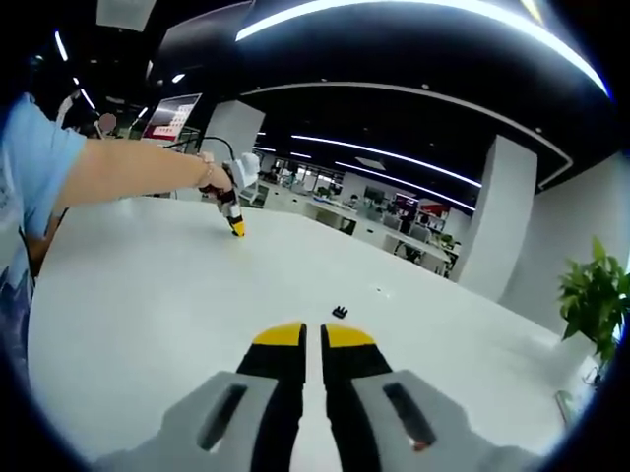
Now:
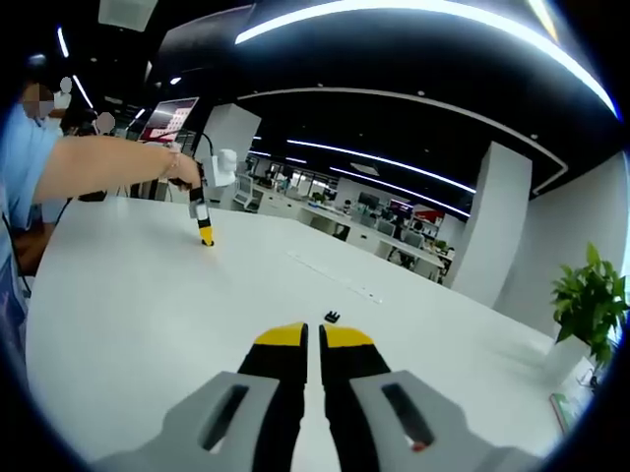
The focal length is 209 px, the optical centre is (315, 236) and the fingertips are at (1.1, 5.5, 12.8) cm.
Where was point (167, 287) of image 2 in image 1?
[175, 287]
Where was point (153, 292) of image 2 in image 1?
[161, 292]
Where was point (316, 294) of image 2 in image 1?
[322, 289]
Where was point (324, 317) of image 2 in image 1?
[331, 312]
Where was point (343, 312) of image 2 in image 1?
[349, 307]
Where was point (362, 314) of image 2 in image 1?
[370, 309]
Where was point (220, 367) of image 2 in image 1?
[222, 366]
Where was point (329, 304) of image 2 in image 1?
[336, 299]
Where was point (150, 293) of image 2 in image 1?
[157, 293]
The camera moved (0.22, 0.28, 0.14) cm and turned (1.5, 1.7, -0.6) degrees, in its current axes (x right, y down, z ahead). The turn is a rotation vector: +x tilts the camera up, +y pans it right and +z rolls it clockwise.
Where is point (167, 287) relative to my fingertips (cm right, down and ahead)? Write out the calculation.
In image 1: (175, 287)
Lens distortion: too large to triangulate
Depth ≈ 22.2 cm
Right of the camera ≈ -19.7 cm
Down from the camera ≈ 6.9 cm
Offset = (right, down, depth) - fingertips = (-19.7, 6.9, 22.2) - (1.1, 5.5, 12.8) = (-20.8, 1.4, 9.4) cm
Between the fingers? no
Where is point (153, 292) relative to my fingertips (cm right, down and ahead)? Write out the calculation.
In image 1: (161, 292)
Lens distortion: too large to triangulate
Depth ≈ 19.7 cm
Right of the camera ≈ -20.4 cm
Down from the camera ≈ 7.1 cm
Offset = (right, down, depth) - fingertips = (-20.4, 7.1, 19.7) - (1.1, 5.5, 12.8) = (-21.5, 1.6, 6.9) cm
Between the fingers? no
